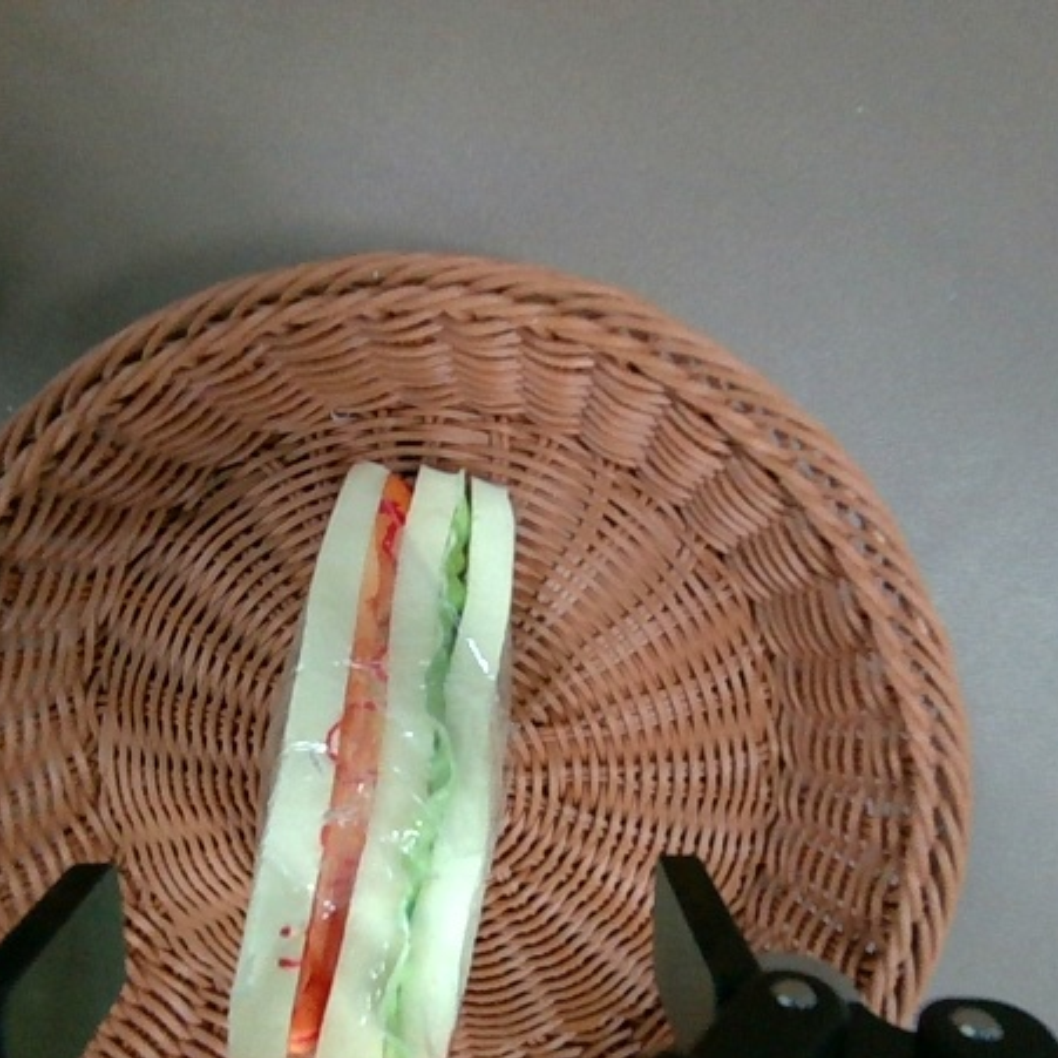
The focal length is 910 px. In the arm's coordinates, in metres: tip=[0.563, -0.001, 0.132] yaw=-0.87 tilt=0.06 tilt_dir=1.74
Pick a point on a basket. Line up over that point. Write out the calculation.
Basket: at (737, 697)
Spot straight below the gripper: (467, 782)
Error right in the image ≈ 0.075 m
Error up in the image ≈ -0.001 m
Image right, in the arm's axes = (cos(yaw), sin(yaw)) = (cos(-0.87), sin(-0.87)) = (0.645, -0.764)
Image up, in the arm's axes = (-sin(yaw), cos(yaw)) = (0.764, 0.645)
Move = error right * image right + error up * image up = 0.075 * (0.645, -0.764) + (-0.001) * (0.764, 0.645) = (0.048, -0.058) m
Target = tip + move = (0.563, -0.001) + (0.048, -0.058) = (0.611, -0.059) m
Distance to move = sqrt(0.048^2 + (-0.058)^2) = 0.075 m
Lined up before the move (within 0.02 m)? 0.075 >= 0.02, so no
